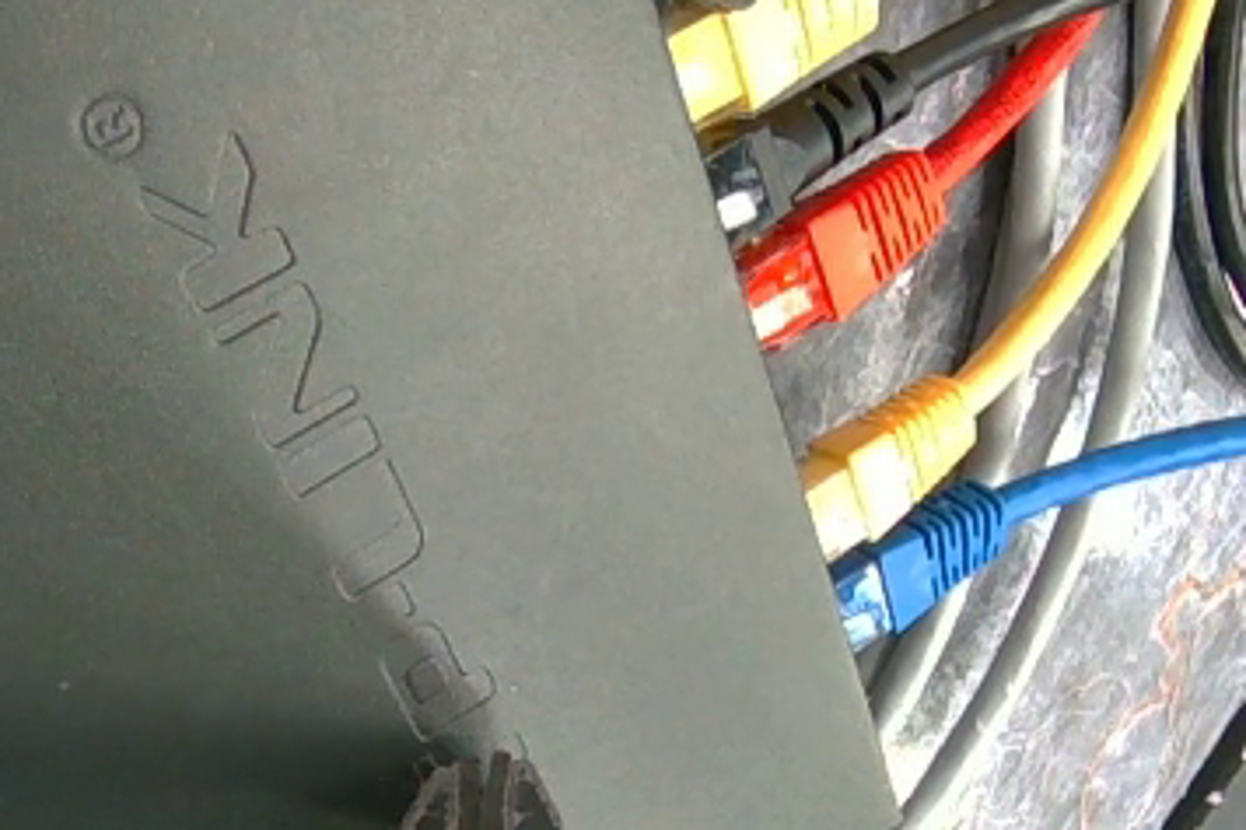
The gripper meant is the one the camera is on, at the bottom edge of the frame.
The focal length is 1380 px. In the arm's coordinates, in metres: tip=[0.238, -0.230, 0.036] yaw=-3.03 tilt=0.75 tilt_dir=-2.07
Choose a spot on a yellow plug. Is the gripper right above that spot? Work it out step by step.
Yellow plug: pixel (890, 457)
Where the gripper would land: (464, 781)
Error right in the picture ≈ 0.064 m
Error up in the picture ≈ 0.030 m
Picture right, in the arm's axes = (cos(yaw), sin(yaw)) = (cos(-3.03), sin(-3.03)) = (-0.994, -0.111)
Picture up, in the arm's axes = (-sin(yaw), cos(yaw)) = (0.111, -0.994)
Move = error right × picture right + error up × picture up = 0.064 × (-0.994, -0.111) + 0.030 × (0.111, -0.994) = (-0.060, -0.037) m
Target = tip + move = (0.238, -0.230) + (-0.060, -0.037) = (0.178, -0.267) m
Distance to move = √((-0.060)² + (-0.037)²) = 0.070 m
Lined up (within 0.02 m)? 0.070 ≥ 0.02, so no
